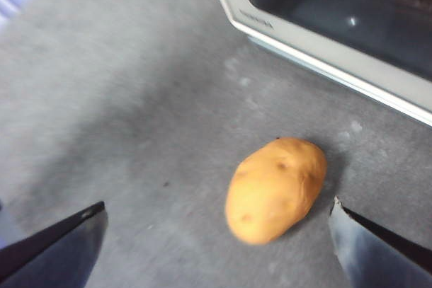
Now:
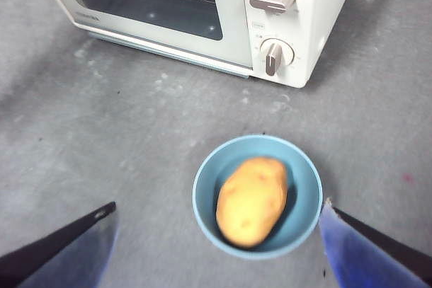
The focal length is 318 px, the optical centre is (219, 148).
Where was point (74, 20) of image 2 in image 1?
[232, 18]
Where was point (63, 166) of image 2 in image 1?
[190, 237]
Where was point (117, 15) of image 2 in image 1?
[308, 28]
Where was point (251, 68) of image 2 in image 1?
out of view
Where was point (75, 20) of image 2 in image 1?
[233, 18]
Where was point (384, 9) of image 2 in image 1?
out of view
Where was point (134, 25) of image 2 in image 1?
[335, 48]
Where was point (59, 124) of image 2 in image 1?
[193, 169]
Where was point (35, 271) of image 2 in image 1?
on the gripper
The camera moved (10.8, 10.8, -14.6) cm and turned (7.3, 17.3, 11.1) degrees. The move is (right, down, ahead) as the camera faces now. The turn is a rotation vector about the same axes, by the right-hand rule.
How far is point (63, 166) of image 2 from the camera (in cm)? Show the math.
Match in image 1: (190, 237)
Lens distortion: small
Corrected for the turn = (190, 237) rotated by (-7.3, -17.3, -11.1) degrees = (109, 305)
Disparity in y = 305 - 166 = 139 px
Pixels from centre = 305 - 148 = 157 px
Depth = (focal length * move down - pixels from centre * move ahead) / disparity = (318 * 10.8 - 157 * (-14.6)) / 139 = (3434.4 - (-2292.2)) / 139 = 5726.6 / 139 = 41.2 cm
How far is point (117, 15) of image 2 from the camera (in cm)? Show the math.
Match in image 1: (308, 28)
Lens distortion: small
Corrected for the turn = (308, 28) rotated by (-7.3, -17.3, -11.1) degrees = (190, 70)
Disparity in x = 190 - 117 = 73 px
Pixels from centre = 190 - 219 = -29 px
Depth = (focal length * move right - pixels from centre * move ahead) / disparity = (318 * 10.8 - (-29) * (-14.6)) / 73 = (3434.4 - 423.4) / 73 = 3011 / 73 = 41.2 cm
